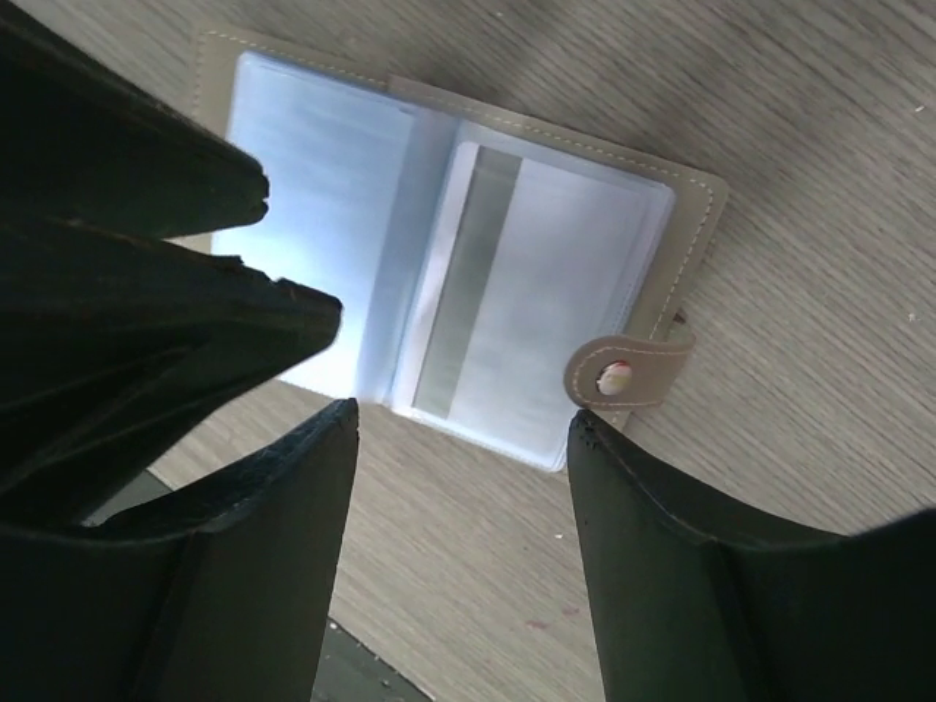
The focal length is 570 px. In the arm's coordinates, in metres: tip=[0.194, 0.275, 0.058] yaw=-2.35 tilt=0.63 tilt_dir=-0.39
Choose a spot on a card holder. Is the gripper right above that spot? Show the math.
Card holder: pixel (492, 244)
Spot straight below the gripper: (489, 377)
Error right in the picture ≈ 0.000 m
Error up in the picture ≈ 0.041 m
Picture right, in the arm's axes = (cos(yaw), sin(yaw)) = (cos(-2.35), sin(-2.35)) = (-0.703, -0.711)
Picture up, in the arm's axes = (-sin(yaw), cos(yaw)) = (0.711, -0.703)
Move = error right * picture right + error up * picture up = 0.000 * (-0.703, -0.711) + 0.041 * (0.711, -0.703) = (0.029, -0.029) m
New position = tip + move = (0.194, 0.275) + (0.029, -0.029) = (0.223, 0.246) m
Length of the move = sqrt(0.029^2 + (-0.029)^2) = 0.041 m
Lined up (within 0.02 m)? 0.041 >= 0.02, so no
